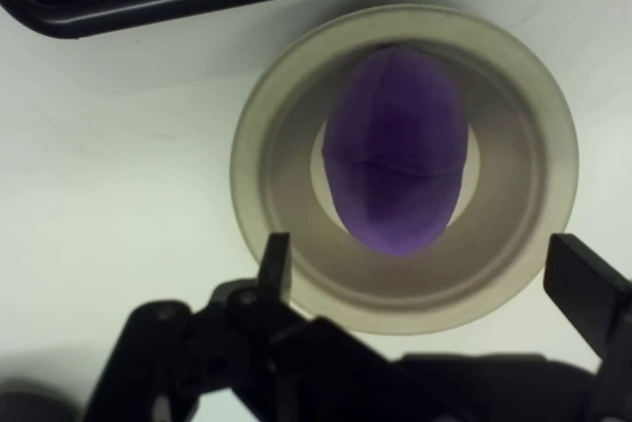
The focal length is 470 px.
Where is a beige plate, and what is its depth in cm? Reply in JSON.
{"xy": [555, 170], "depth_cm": 21.8}
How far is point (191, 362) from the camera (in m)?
0.109
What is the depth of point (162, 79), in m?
0.247
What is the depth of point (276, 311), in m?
0.109
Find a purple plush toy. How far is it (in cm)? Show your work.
Position in the image: (395, 151)
Edge pixels: (376, 250), (413, 49)
Span in the image = √((413 - 376)² + (250 - 49)²) = 204 px
Real span ≈ 8.5 cm
Distance = focal length × real span / span in the image = 470 × 8.5 / 204 = 19.6 cm
